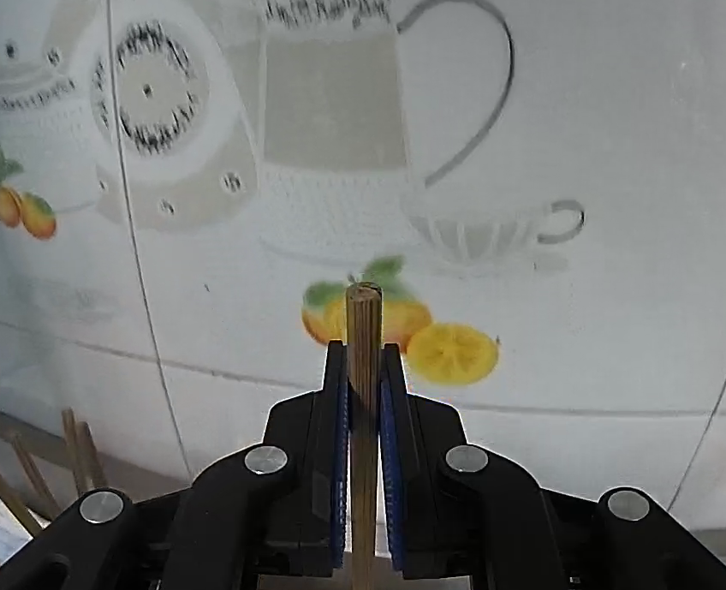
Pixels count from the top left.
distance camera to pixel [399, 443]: 9.0 cm.
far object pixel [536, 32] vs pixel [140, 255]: Pixel [140, 255].
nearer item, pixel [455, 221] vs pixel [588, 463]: Pixel [455, 221].
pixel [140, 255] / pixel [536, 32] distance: 23.1 cm.
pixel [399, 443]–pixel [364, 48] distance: 16.9 cm.
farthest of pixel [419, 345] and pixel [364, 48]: Pixel [419, 345].
